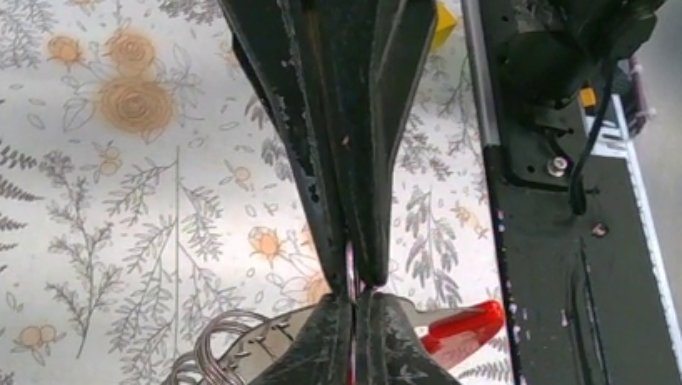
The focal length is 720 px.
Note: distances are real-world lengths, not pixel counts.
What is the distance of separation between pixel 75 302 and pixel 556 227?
30.9 centimetres

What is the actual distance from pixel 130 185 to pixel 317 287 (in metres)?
0.12

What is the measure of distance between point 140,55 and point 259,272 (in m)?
0.16

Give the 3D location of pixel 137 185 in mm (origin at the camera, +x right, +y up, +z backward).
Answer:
(-116, 4, -417)

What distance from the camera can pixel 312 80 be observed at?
0.13m

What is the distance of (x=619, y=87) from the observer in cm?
57.9

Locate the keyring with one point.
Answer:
(466, 327)

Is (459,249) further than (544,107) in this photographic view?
No

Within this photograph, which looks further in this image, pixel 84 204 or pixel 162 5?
pixel 162 5

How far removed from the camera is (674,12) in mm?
661

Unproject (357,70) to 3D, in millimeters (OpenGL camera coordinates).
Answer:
(3, 22, -130)

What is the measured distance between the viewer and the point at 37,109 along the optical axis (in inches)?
16.68

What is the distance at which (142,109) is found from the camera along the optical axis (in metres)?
0.44

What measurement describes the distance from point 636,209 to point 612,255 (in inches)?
2.00

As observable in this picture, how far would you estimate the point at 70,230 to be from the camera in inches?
15.46

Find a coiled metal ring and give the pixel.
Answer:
[210, 372]

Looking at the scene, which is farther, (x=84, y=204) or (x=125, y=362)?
(x=84, y=204)

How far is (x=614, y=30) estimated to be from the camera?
440 mm

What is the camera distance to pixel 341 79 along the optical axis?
0.429ft
